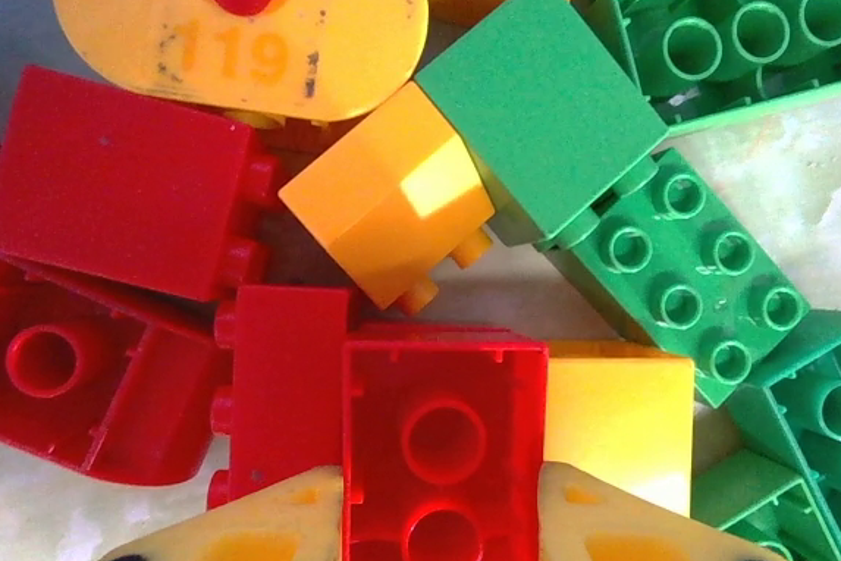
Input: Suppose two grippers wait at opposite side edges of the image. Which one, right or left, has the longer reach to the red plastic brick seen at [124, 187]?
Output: right
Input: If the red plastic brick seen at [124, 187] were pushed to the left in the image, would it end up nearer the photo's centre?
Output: no
